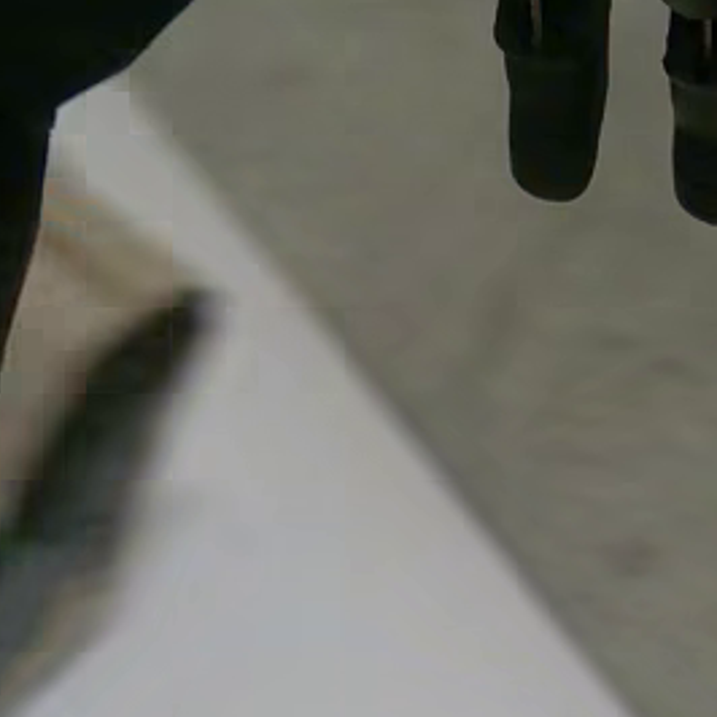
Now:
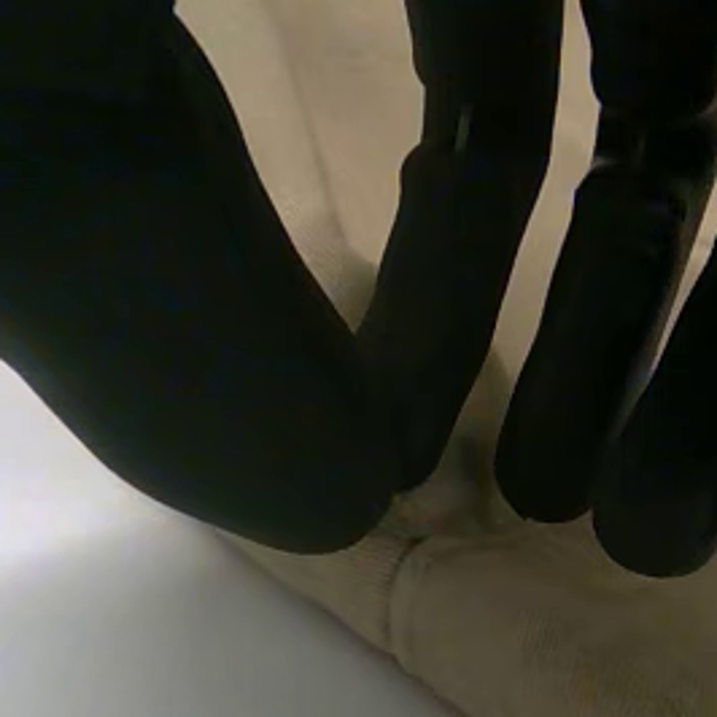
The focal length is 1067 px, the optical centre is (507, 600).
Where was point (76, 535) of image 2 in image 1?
out of view
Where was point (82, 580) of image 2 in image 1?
out of view
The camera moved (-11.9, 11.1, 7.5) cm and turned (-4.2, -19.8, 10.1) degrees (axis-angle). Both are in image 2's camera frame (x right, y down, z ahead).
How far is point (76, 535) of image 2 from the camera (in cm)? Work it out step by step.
Same point in image 1: out of view, so can't triangulate
Depth ≈ 14.0 cm
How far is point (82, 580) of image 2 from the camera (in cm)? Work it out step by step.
Same point in image 1: out of view, so can't triangulate
Depth ≈ 13.5 cm
